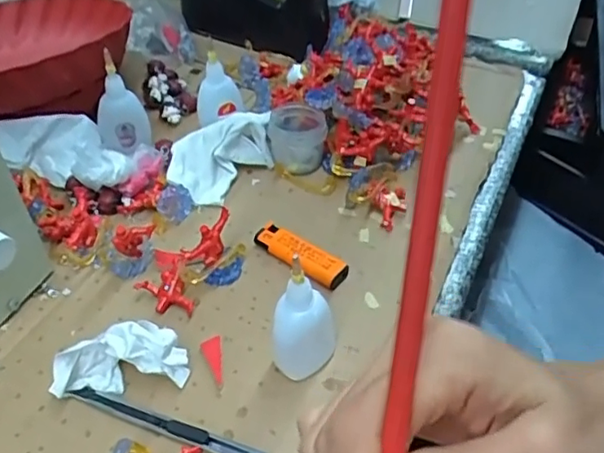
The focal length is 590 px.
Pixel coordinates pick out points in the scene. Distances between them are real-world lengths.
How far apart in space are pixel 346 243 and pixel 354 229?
21mm

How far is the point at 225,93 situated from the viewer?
0.576 m

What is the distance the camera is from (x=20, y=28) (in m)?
0.703

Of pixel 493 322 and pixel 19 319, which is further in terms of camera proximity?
pixel 493 322

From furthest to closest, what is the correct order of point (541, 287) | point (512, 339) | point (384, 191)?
point (541, 287) > point (512, 339) > point (384, 191)

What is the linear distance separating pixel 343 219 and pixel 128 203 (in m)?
0.193

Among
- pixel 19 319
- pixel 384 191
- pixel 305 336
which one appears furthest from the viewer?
pixel 384 191

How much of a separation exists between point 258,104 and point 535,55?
0.353 meters

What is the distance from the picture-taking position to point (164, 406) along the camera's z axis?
1.272 feet

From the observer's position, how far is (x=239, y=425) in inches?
14.88

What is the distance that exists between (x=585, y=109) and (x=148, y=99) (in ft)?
2.317

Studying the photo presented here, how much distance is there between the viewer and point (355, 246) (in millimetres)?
487

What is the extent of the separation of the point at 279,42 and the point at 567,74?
54.3 cm

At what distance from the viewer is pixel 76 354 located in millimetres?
386

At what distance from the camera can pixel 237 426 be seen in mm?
378

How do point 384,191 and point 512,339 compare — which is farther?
point 512,339

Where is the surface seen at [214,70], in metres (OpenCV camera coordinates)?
(-0.084, -0.151, 0.568)

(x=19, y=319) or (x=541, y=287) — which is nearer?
(x=19, y=319)

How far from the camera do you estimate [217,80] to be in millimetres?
570

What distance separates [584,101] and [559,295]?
38.1 centimetres

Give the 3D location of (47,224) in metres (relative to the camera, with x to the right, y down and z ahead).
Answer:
(-0.215, -0.002, 0.497)

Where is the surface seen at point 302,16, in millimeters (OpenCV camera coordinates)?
(0, -262, 732)

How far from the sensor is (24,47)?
0.706m
